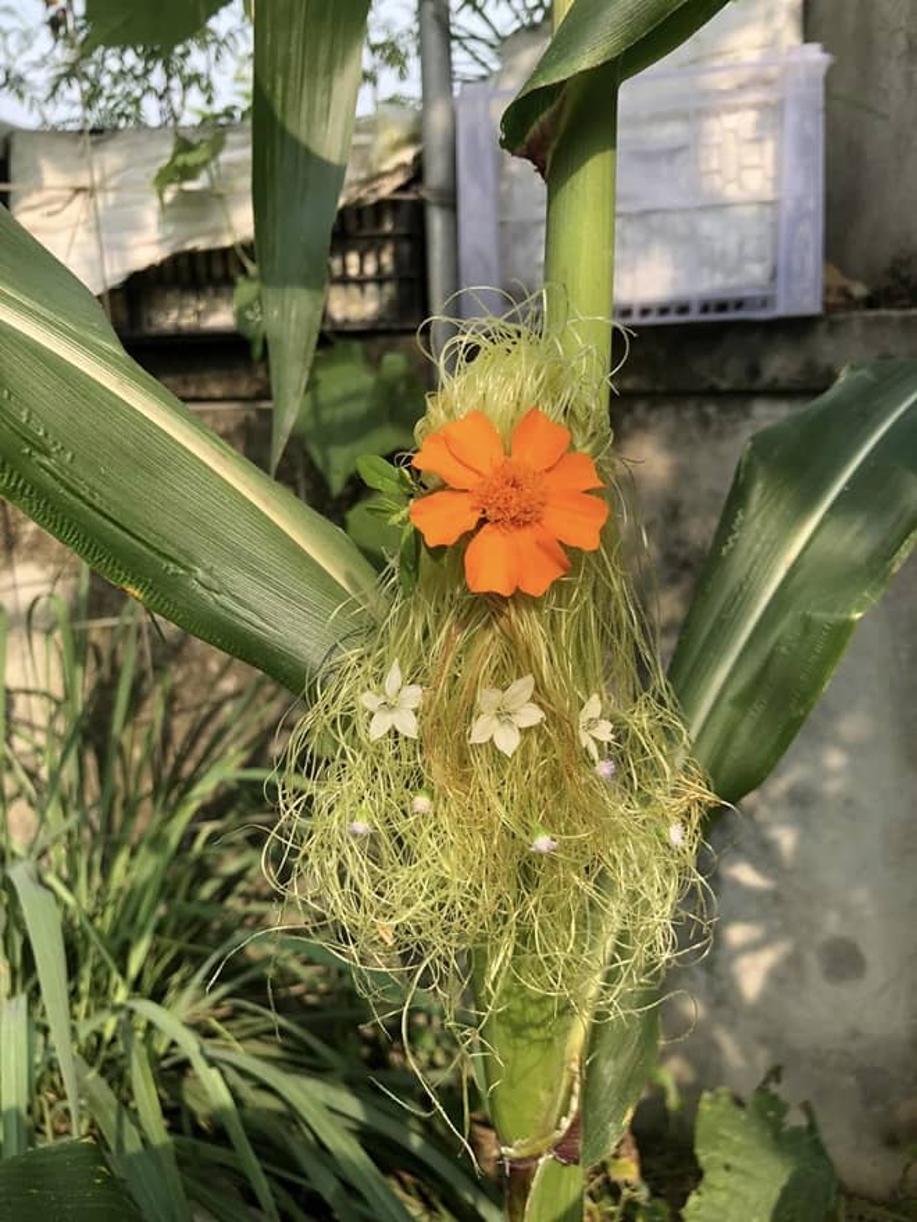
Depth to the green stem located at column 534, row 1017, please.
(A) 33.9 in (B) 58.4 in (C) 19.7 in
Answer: (C) 19.7 in
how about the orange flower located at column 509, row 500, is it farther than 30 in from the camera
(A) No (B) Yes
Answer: (A) No
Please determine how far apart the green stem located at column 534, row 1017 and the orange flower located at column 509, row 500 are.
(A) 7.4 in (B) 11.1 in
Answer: (A) 7.4 in
